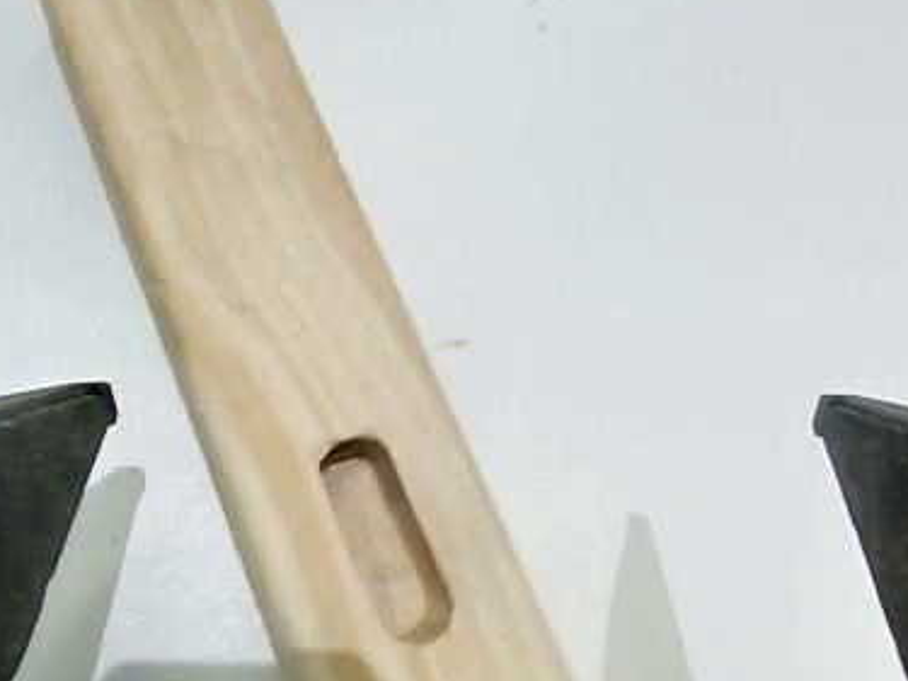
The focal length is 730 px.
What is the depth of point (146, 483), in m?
0.114
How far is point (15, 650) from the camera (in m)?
0.080
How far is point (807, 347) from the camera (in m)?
0.163
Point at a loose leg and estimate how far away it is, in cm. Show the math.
Location: (303, 391)
Edge pixels: (216, 486), (437, 386)
Apparent size = √((437 − 216)² + (486 − 386)²) = 243 px
Physical size ≈ 3.7 cm
Depth = focal length × physical size / apparent size = 730 × 3.7 / 243 = 11.1 cm
